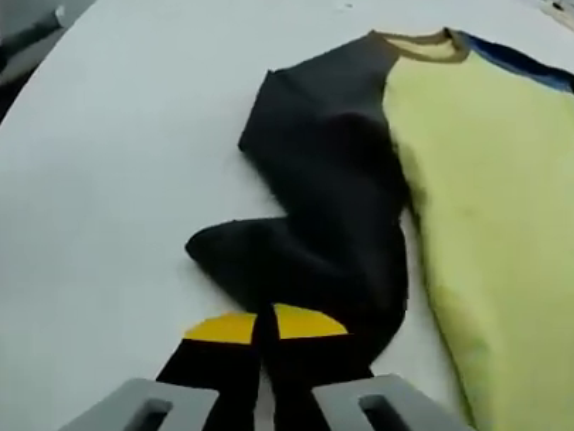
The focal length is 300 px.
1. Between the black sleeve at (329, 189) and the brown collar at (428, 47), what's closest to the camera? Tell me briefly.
Closer: the black sleeve
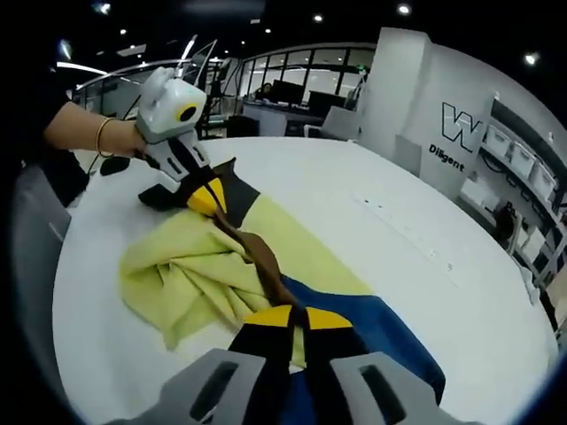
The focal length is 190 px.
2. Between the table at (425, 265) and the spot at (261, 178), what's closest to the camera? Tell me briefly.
Closer: the table at (425, 265)
